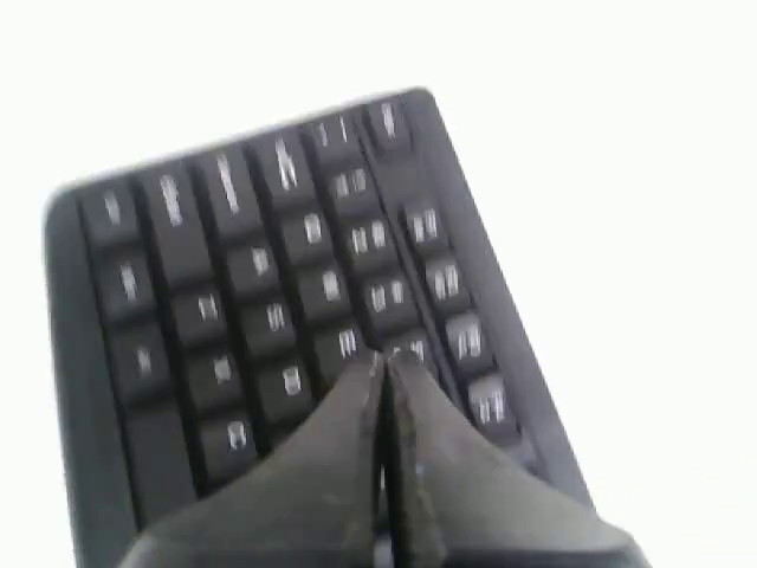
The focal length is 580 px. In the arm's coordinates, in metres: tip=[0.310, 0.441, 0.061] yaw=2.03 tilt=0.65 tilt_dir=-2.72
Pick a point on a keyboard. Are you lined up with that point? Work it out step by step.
Keyboard: pixel (221, 275)
Where the gripper would land, going straight down: (371, 426)
Error right in the image ≈ -0.048 m
Error up in the image ≈ 0.044 m
Image right, in the arm's axes = (cos(yaw), sin(yaw)) = (cos(2.03), sin(2.03)) = (-0.443, 0.896)
Image up, in the arm's axes = (-sin(yaw), cos(yaw)) = (-0.896, -0.443)
Move = error right × image right + error up × image up = -0.048 × (-0.443, 0.896) + 0.044 × (-0.896, -0.443) = (-0.018, -0.062) m
Target = tip + move = (0.310, 0.441) + (-0.018, -0.062) = (0.292, 0.379) m
Distance to move = √((-0.018)² + (-0.062)²) = 0.065 m
Lined up (within 0.02 m)? 0.065 ≥ 0.02, so no
